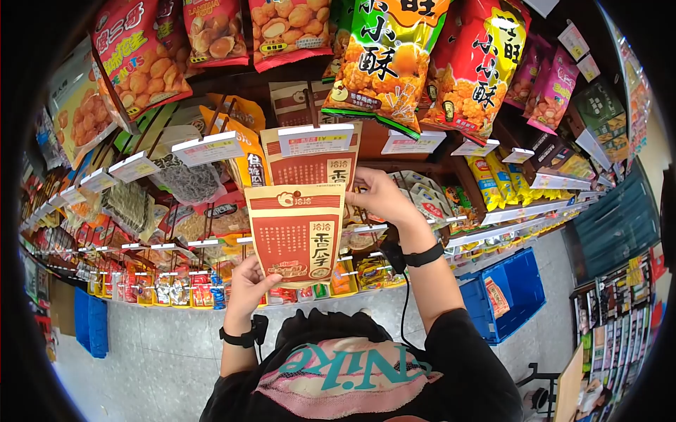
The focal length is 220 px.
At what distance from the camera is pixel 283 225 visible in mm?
287

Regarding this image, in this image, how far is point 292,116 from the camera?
1.134ft

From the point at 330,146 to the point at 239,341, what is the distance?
38.7 cm

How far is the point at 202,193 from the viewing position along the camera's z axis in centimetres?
38.1

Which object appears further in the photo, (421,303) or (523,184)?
(523,184)

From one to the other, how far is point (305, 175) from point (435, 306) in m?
0.32

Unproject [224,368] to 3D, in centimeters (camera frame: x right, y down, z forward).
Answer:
(-25.1, 30.7, 30.4)

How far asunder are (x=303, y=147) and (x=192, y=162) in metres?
0.14

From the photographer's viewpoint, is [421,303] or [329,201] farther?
[421,303]

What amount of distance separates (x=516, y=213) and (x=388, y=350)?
621 mm

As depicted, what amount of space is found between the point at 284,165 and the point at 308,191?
53 millimetres

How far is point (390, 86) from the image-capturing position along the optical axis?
15.2 centimetres

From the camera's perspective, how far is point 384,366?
10.09 inches

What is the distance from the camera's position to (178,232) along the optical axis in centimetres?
52.2

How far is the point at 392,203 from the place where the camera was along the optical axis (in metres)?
0.34

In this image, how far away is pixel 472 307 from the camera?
2.986 ft

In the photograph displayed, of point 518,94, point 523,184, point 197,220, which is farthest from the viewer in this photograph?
point 197,220

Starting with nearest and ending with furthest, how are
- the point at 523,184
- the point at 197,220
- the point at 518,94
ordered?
the point at 518,94
the point at 523,184
the point at 197,220

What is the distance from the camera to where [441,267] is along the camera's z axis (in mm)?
353

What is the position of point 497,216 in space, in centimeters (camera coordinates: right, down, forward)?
(44.8, -0.4, 53.3)

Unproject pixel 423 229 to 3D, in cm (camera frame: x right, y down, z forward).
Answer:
(12.6, 1.8, 34.3)

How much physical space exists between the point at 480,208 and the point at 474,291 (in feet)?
2.04

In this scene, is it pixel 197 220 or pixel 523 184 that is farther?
pixel 197 220
